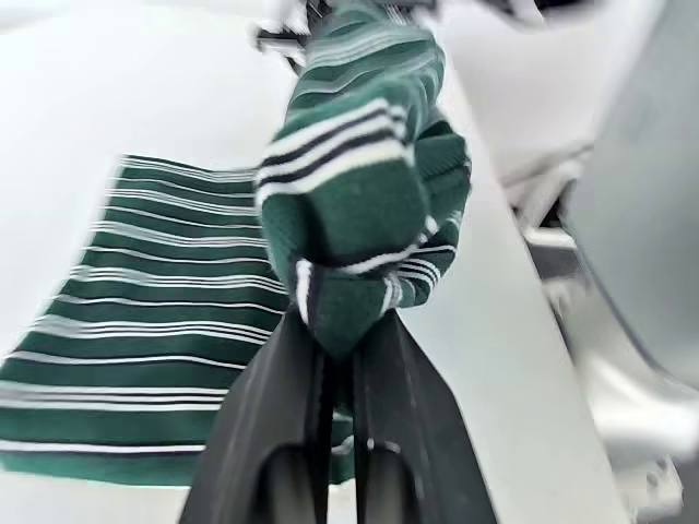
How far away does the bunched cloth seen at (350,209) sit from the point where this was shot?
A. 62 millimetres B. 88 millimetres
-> A.
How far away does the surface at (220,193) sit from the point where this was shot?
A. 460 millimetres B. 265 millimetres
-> B.
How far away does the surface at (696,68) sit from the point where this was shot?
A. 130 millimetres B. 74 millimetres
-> A.
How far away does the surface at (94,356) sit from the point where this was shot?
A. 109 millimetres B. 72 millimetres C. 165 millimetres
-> C.
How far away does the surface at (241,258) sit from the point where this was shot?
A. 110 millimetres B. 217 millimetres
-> B.
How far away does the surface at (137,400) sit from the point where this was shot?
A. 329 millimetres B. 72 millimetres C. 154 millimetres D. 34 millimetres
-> C.
